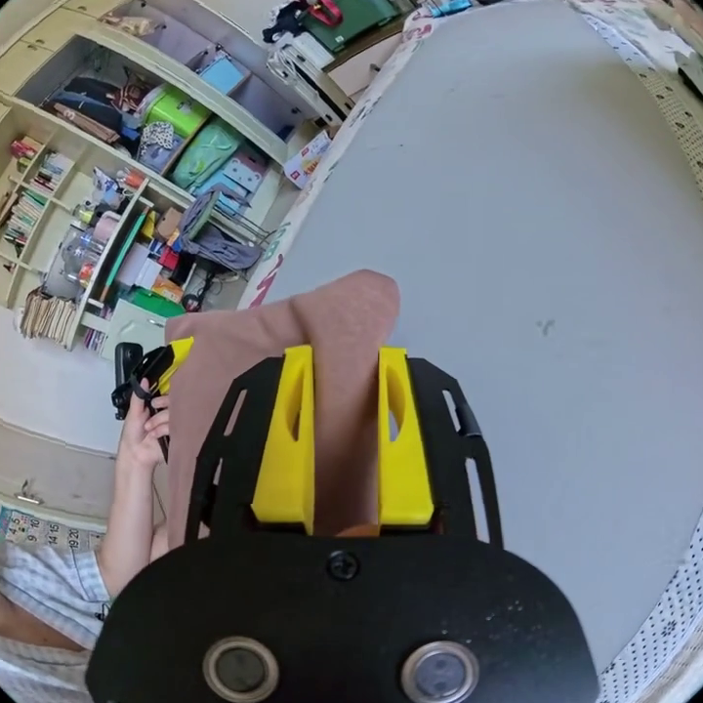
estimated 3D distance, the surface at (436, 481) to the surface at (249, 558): 49 mm
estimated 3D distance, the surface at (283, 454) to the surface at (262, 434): 10 mm
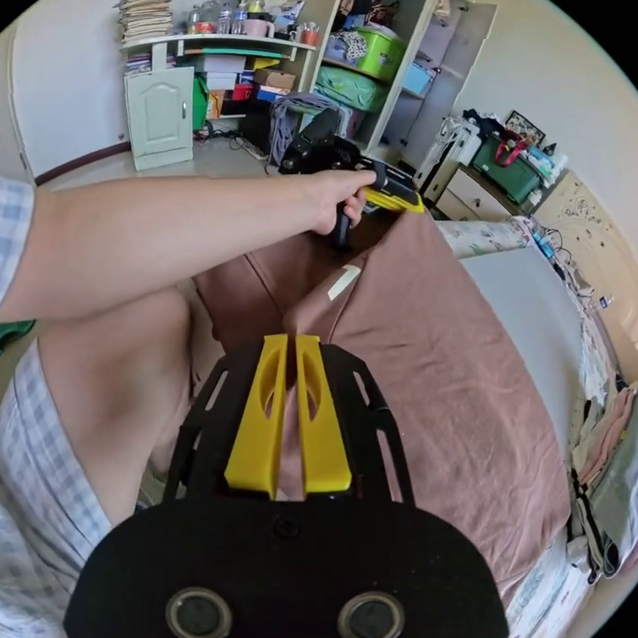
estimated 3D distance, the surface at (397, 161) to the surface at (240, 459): 2912 mm
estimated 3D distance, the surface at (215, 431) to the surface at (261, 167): 1874 mm
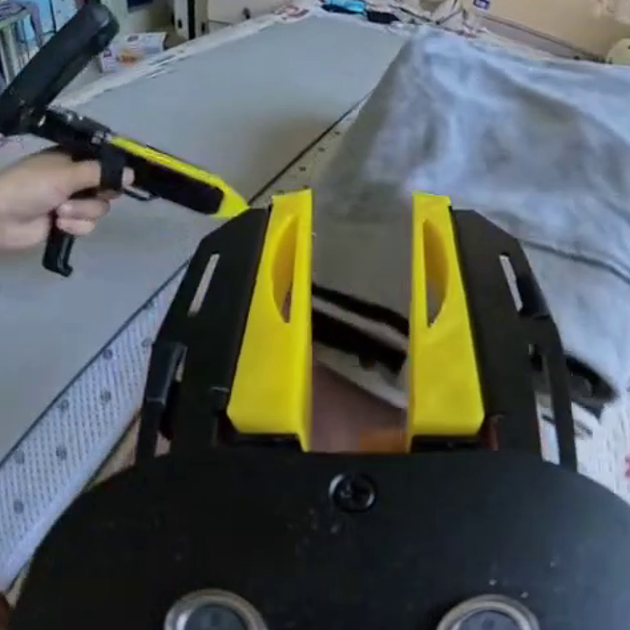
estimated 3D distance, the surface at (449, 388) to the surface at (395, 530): 29 mm
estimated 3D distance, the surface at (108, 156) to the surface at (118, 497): 243 mm
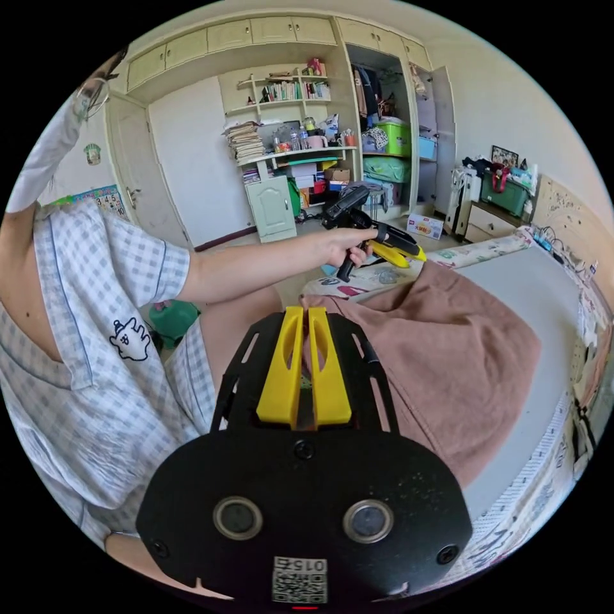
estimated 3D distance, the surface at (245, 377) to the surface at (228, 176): 2523 mm
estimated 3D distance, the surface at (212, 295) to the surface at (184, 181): 2393 mm
